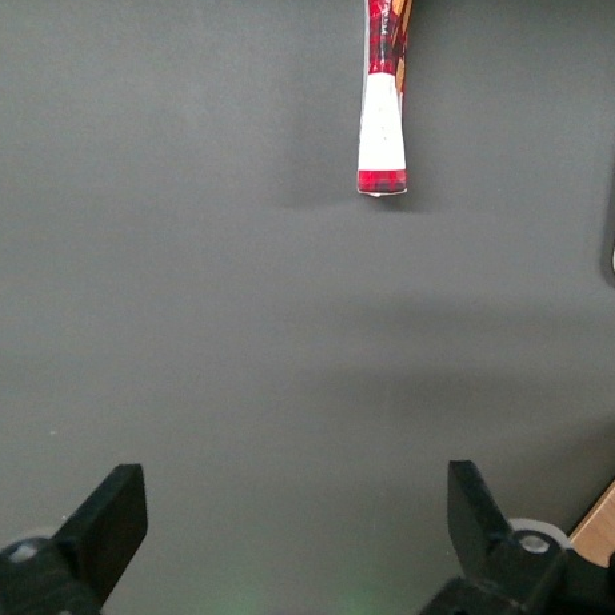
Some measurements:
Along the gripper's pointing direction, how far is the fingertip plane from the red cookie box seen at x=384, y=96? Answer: The red cookie box seen at x=384, y=96: 26.8 cm.
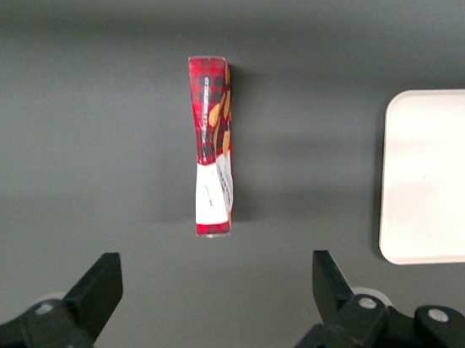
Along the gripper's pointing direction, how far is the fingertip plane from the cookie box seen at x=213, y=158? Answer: The cookie box seen at x=213, y=158: 21.6 cm.
